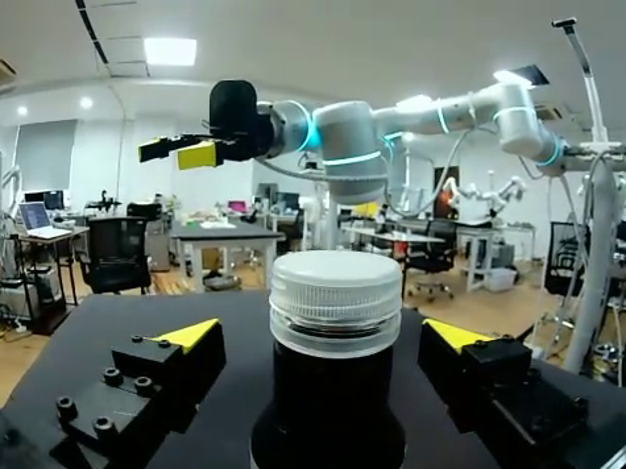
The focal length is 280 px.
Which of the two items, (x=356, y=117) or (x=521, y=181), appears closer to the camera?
(x=356, y=117)

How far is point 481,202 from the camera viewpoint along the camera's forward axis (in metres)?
3.875

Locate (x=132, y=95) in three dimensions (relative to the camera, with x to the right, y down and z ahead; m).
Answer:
(-1.967, -1.466, 2.279)

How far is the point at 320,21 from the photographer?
5.261ft

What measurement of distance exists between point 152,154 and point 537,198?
5.343 metres

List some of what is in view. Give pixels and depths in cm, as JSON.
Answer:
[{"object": "cap", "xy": [335, 293], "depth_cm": 6.6}]

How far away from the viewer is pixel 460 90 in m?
2.551

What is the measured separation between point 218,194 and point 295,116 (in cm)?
342.6

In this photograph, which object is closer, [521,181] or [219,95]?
[219,95]

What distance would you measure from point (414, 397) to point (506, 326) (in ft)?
8.920

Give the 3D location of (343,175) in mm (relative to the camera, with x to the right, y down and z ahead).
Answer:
(49, -94, 439)

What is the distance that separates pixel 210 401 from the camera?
258mm

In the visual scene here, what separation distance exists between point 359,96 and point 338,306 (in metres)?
3.409

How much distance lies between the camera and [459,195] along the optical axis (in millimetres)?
3993

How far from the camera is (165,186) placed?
3.224 meters

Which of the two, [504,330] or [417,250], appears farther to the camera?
[417,250]

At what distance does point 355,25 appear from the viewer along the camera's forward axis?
163.9cm

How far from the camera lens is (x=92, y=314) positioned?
398mm
